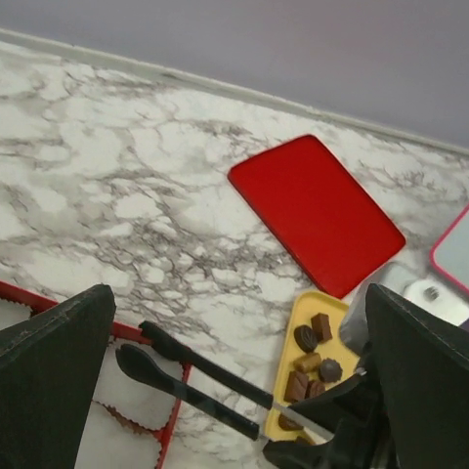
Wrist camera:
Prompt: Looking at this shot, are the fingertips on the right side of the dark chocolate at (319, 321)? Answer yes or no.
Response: No.

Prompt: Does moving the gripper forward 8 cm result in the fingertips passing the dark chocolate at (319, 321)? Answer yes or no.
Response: No.

